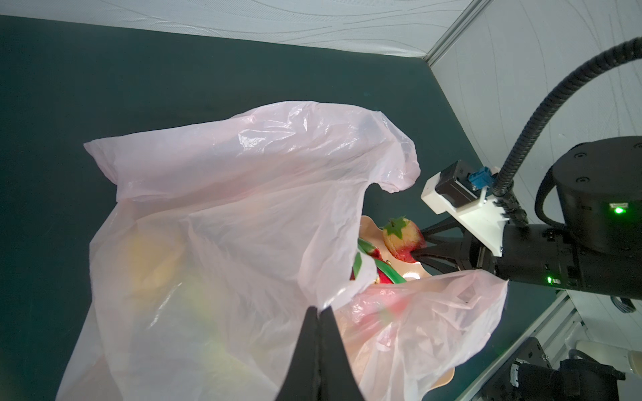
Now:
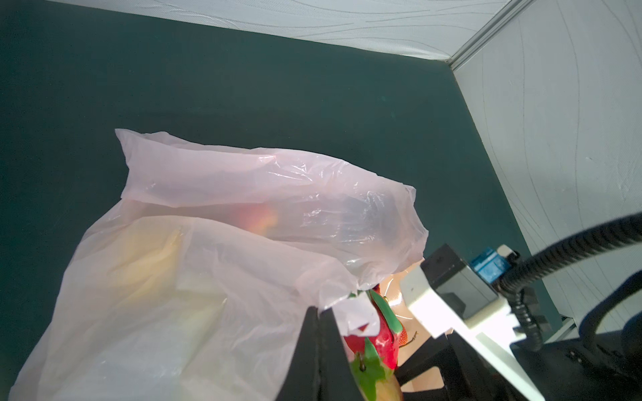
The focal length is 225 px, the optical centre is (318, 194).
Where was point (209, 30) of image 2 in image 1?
[195, 39]
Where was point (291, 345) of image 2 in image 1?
[294, 323]
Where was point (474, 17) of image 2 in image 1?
[444, 15]
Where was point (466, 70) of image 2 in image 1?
[442, 65]
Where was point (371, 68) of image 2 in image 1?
[352, 67]
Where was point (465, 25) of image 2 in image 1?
[436, 22]
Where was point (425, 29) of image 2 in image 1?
[400, 28]
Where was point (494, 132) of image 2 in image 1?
[473, 119]
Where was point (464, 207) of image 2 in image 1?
hidden
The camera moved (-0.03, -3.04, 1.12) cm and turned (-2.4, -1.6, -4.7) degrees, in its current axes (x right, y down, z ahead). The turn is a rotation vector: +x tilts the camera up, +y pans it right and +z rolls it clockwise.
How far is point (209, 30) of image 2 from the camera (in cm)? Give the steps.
In image 1: (195, 39)
Lens distortion: small, but non-square pixels can throw off triangulation
Estimated depth ≈ 40.1 cm
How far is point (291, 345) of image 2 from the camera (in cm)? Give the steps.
In image 1: (294, 323)
Lens distortion: small, but non-square pixels can throw off triangulation
Estimated depth ≈ 23.2 cm
